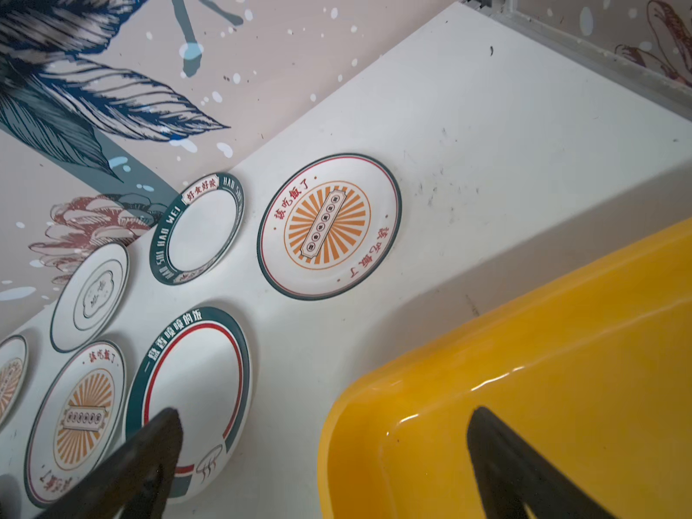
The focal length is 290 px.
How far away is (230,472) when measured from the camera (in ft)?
0.897

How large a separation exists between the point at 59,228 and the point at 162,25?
35.7cm

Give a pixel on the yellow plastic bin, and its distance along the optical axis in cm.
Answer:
[585, 359], 21.0 cm

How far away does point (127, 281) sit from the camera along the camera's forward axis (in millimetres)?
458

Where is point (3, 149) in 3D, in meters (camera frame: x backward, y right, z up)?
(-0.354, -0.459, 0.138)

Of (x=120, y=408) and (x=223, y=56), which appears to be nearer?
(x=120, y=408)

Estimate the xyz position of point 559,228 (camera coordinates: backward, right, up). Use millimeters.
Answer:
(-258, 178, 25)

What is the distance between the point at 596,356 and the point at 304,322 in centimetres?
23.4

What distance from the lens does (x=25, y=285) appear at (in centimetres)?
49.9

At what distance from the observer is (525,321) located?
0.186m

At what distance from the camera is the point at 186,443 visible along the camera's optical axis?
30.2 centimetres

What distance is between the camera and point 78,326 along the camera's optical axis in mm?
452

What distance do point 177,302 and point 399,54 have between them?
0.463m

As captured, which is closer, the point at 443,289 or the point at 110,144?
the point at 443,289

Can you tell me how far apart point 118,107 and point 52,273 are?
0.348 meters

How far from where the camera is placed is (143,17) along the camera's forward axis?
323 mm

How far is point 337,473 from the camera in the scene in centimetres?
18.6

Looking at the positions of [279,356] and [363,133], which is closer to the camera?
[279,356]
